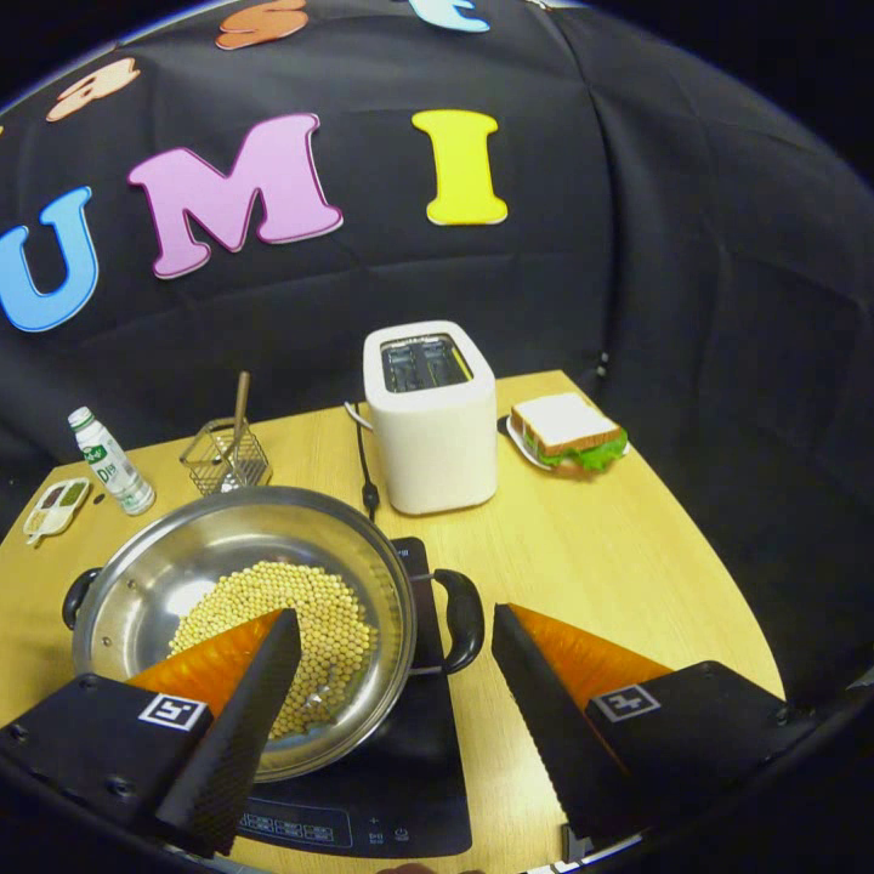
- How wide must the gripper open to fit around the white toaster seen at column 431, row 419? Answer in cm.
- 12.1cm.
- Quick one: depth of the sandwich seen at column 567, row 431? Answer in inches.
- 17.1in.
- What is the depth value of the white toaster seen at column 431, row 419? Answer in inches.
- 14.0in.
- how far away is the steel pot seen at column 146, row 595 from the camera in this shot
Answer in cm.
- 29.3cm.
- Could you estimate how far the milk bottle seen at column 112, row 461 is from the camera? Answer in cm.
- 48.1cm.
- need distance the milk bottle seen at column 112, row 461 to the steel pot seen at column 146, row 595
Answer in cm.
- 29.8cm.
